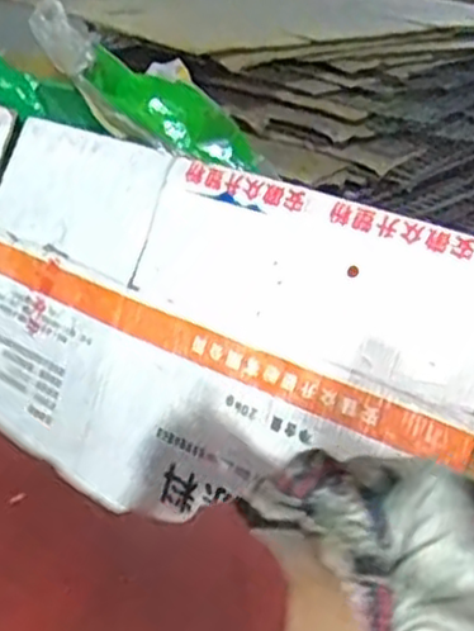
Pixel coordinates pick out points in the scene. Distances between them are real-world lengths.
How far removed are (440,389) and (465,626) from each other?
543 millimetres

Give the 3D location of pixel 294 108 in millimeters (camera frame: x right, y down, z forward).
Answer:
(89, -321, 1350)

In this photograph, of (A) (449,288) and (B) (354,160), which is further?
(B) (354,160)

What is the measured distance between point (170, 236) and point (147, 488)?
25.0 centimetres

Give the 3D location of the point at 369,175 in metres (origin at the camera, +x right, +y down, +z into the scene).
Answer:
(0.215, -0.227, 1.415)

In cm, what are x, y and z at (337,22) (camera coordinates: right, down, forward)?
(18.2, -52.9, 156.3)

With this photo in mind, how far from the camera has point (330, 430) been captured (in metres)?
0.80

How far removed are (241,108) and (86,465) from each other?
67.7cm

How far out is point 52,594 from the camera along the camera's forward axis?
0.606ft

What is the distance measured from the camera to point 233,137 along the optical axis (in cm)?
108.7

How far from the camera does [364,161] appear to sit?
1.40 m

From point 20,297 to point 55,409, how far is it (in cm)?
14.4

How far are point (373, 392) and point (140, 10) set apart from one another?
2.548 ft

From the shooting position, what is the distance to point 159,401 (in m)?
0.88

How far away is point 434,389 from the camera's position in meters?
0.75

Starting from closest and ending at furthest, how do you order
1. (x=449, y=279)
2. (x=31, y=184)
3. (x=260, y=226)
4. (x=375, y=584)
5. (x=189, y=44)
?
(x=375, y=584) → (x=449, y=279) → (x=260, y=226) → (x=31, y=184) → (x=189, y=44)

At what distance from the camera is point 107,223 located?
0.93m

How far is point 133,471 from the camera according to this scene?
2.918 ft

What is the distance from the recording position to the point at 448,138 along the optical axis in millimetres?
1522

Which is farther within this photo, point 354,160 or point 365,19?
point 365,19

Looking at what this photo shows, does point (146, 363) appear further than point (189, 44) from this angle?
No

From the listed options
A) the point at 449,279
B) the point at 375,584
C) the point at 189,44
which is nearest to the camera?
the point at 375,584

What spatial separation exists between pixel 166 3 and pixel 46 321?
1.967ft
